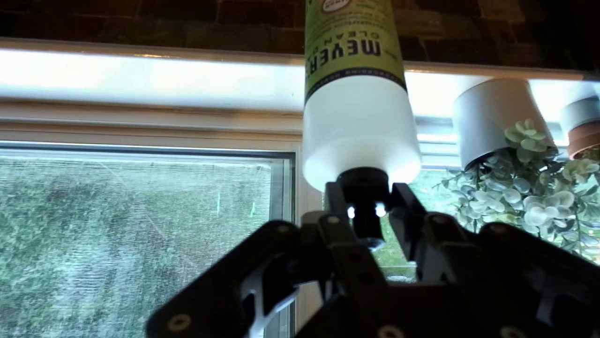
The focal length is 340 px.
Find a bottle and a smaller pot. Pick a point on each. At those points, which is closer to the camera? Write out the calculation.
Bottle: pixel (359, 133), depth ≈ 16.3 cm
Smaller pot: pixel (580, 114), depth ≈ 42.6 cm
Comparison: 16.3 < 42.6
Closer: bottle
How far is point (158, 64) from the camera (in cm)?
37.9
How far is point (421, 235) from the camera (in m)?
0.13
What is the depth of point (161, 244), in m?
0.45
